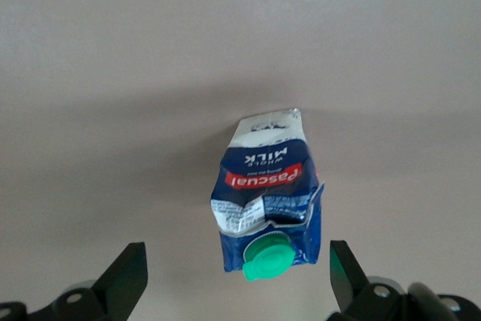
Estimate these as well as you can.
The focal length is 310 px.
gap fingertips the green cap at (270, 254) - 38 mm.
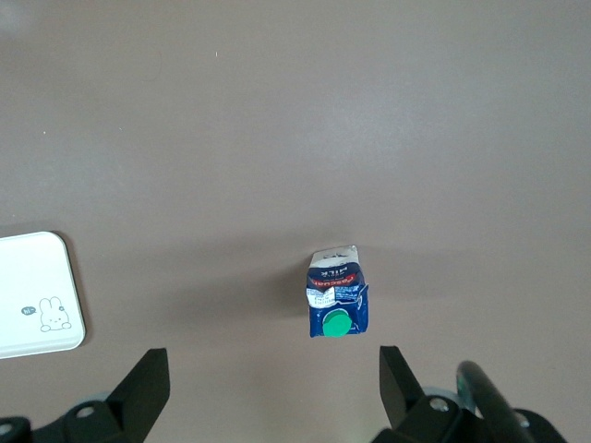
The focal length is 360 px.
gap fingertips the green cap at (337, 323) - 257 mm.
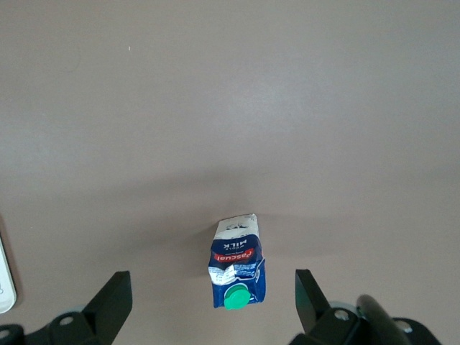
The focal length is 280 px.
gap fingertips the green cap at (237, 295) - 210 mm.
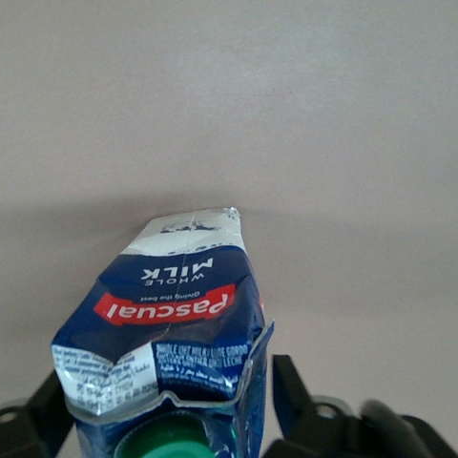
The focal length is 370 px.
gap fingertips the green cap at (174, 434) - 50 mm.
